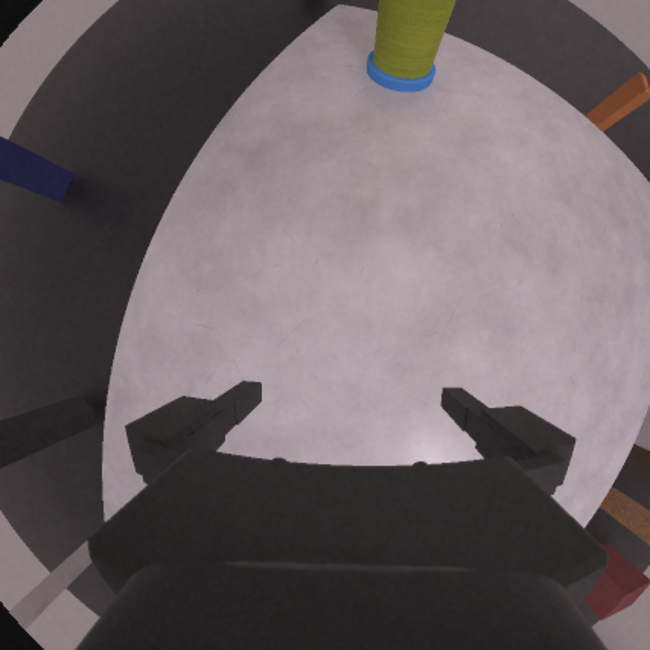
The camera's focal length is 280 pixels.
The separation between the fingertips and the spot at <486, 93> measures 42.0 centimeters.
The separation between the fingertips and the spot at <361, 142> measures 26.7 centimeters.
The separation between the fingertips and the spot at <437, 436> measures 17.3 centimeters.
